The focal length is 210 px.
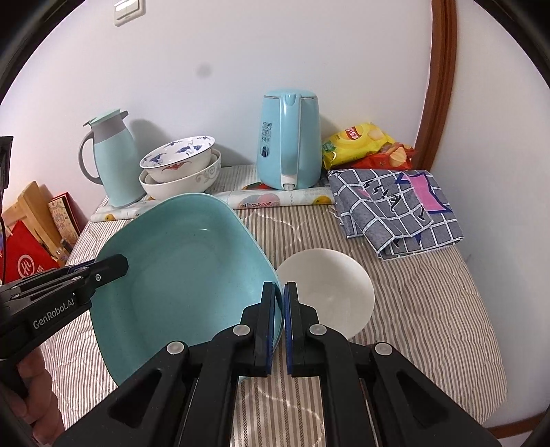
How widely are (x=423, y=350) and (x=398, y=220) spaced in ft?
0.751

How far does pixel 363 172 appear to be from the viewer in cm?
37.8

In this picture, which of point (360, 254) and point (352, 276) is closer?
point (352, 276)

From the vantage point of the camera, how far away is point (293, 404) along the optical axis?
0.611 ft

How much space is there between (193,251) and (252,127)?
16.78 inches

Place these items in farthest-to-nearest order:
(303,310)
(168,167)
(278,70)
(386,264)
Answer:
1. (278,70)
2. (168,167)
3. (386,264)
4. (303,310)

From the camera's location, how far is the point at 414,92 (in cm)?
40.7

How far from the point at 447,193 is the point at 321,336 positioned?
2.092 ft

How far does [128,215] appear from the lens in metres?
0.392

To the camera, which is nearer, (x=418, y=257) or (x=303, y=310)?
(x=303, y=310)

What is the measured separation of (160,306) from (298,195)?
318 mm

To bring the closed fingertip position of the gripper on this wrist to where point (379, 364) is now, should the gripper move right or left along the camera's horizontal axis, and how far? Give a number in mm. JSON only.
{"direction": "right", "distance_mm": 32}

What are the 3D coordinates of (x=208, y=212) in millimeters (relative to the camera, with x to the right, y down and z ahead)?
(-56, -17, 160)

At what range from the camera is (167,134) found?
459mm

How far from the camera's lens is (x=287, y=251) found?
1.125ft

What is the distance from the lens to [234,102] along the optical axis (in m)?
0.431

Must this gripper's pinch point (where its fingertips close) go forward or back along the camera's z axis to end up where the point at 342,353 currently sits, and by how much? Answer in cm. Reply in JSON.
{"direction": "back", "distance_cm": 6.6}

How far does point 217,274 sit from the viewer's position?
156mm

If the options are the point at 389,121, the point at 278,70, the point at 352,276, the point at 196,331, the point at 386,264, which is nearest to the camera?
the point at 196,331

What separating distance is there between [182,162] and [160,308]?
300 mm

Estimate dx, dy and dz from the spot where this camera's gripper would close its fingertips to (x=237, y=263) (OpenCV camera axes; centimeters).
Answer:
(-3.2, -1.5, 2.2)

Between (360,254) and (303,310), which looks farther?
(360,254)

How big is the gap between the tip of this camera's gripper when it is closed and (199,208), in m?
0.091

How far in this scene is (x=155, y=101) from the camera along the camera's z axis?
1.278 feet

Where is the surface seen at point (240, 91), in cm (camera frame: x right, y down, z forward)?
(-9.2, -33.9, 41.3)

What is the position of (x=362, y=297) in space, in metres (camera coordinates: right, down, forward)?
(0.100, 0.076, 0.234)

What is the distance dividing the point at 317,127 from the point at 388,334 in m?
0.383
